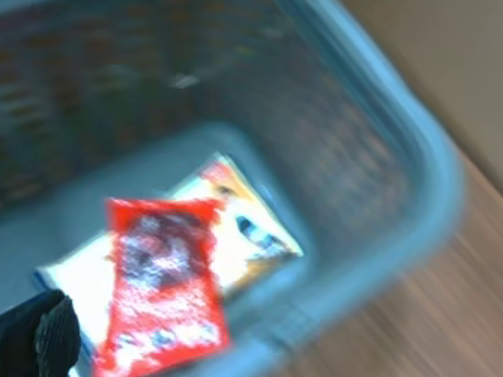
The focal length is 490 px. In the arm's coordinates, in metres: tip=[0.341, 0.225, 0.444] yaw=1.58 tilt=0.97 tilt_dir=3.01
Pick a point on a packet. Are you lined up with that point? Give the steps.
Packet: pixel (167, 331)
Going straight down, the gripper lands at: (242, 374)
Error right in the image ≈ -0.055 m
Error up in the image ≈ 0.044 m
Image right, in the arm's axes = (cos(yaw), sin(yaw)) = (cos(1.58), sin(1.58)) = (-0.009, 1.000)
Image up, in the arm's axes = (-sin(yaw), cos(yaw)) = (-1.000, -0.009)
Move = error right × image right + error up × image up = -0.055 × (-0.009, 1.000) + 0.044 × (-1.000, -0.009) = (-0.044, -0.055) m
New position = tip + move = (0.341, 0.225) + (-0.044, -0.055) = (0.297, 0.170) m
Distance to move = √((-0.044)² + (-0.055)²) = 0.070 m
Lined up (within 0.02 m)? 0.070 ≥ 0.02, so no
